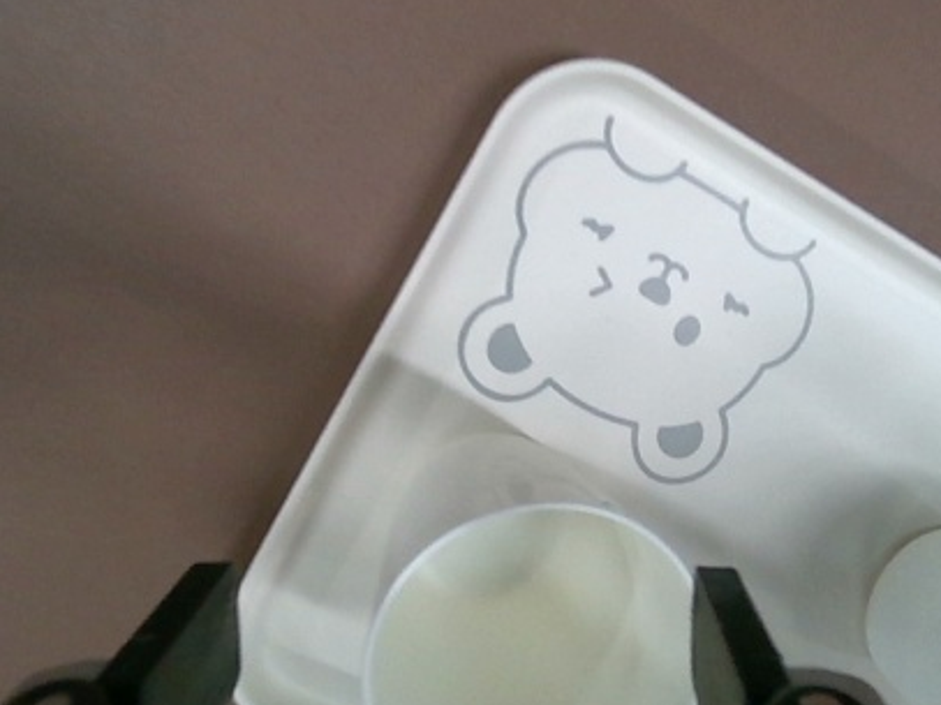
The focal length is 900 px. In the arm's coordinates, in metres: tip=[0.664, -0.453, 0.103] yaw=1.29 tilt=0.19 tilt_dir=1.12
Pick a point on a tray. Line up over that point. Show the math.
Tray: pixel (798, 394)
Where the gripper would land: (432, 507)
Offset right in the picture ≈ 0.122 m
Offset up in the picture ≈ 0.011 m
Picture right, in the arm's axes = (cos(yaw), sin(yaw)) = (cos(1.29), sin(1.29)) = (0.277, 0.961)
Picture up, in the arm's axes = (-sin(yaw), cos(yaw)) = (-0.961, 0.277)
Move = offset right × picture right + offset up × picture up = 0.122 × (0.277, 0.961) + 0.011 × (-0.961, 0.277) = (0.023, 0.120) m
Target = tip + move = (0.664, -0.453) + (0.023, 0.120) = (0.687, -0.333) m
Distance to move = √(0.023² + 0.120²) = 0.122 m
Already lined up (within 0.02 m)? 0.122 ≥ 0.02, so no
